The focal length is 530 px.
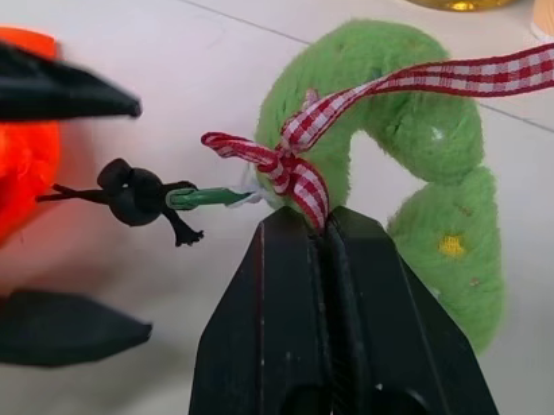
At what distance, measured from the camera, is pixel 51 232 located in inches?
9.33

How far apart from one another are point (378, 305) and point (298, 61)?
0.064m

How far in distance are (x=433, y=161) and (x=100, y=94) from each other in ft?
0.257

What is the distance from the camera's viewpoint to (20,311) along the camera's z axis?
166 millimetres

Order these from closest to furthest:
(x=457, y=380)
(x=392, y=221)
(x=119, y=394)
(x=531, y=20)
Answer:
(x=457, y=380), (x=392, y=221), (x=119, y=394), (x=531, y=20)

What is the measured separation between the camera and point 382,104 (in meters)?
0.110

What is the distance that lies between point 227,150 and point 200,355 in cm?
4.4

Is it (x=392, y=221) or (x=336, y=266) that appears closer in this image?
(x=336, y=266)

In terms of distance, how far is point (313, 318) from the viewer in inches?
2.60

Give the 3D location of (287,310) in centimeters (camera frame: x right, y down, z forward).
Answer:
(0.1, 1.3, 6.7)

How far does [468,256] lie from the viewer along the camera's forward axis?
11.3cm

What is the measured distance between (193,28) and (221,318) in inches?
13.18

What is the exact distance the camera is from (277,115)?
0.107 m

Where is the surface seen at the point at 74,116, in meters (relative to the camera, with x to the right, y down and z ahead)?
(-0.049, -0.022, 0.127)

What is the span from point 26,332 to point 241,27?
26.9 cm

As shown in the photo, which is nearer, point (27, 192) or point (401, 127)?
point (401, 127)

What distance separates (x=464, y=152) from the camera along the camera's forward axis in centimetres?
11.3

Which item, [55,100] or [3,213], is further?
[3,213]

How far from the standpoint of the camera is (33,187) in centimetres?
22.3

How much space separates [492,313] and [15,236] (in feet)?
0.668

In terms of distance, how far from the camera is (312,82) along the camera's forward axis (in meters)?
0.109

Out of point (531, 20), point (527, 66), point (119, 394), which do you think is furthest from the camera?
point (531, 20)

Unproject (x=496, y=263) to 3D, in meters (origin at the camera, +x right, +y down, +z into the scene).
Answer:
(0.047, 0.012, 0.117)
